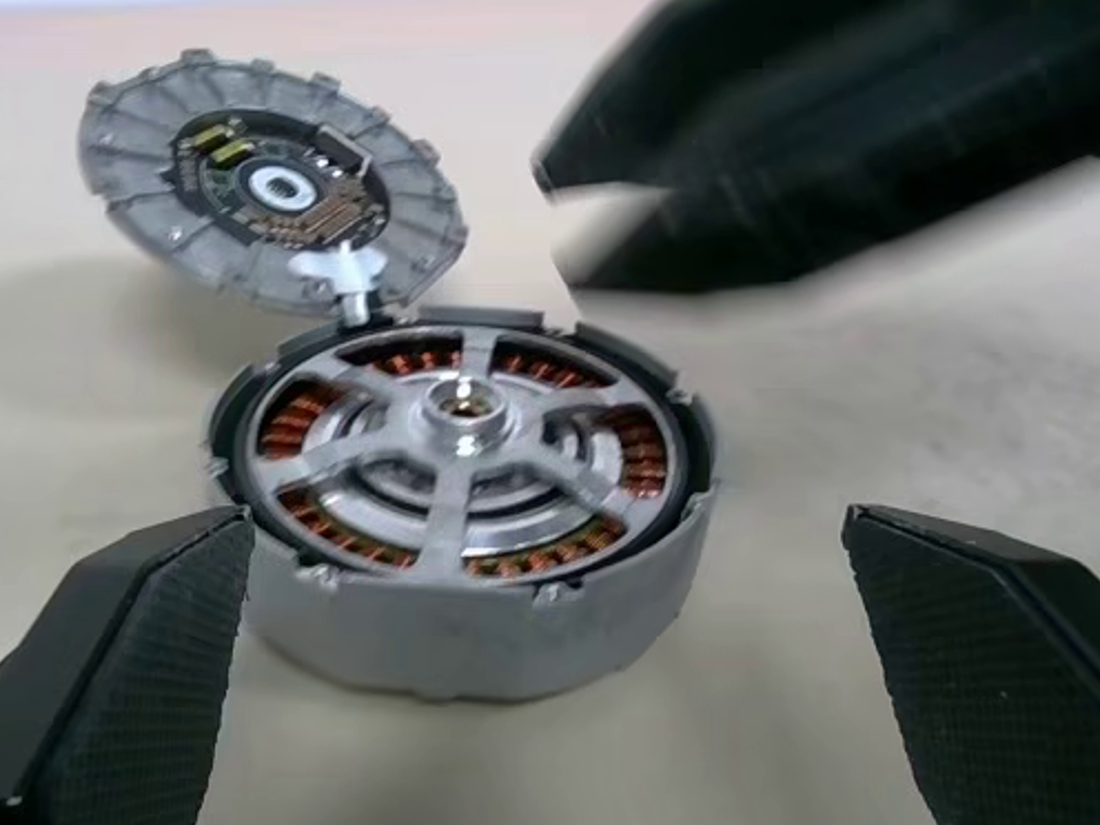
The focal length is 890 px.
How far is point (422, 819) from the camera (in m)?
0.12
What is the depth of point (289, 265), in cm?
18.4
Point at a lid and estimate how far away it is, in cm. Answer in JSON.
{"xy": [273, 187], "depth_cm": 20.4}
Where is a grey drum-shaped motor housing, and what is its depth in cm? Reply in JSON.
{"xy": [511, 642], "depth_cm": 12.5}
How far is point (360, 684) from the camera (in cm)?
14.0
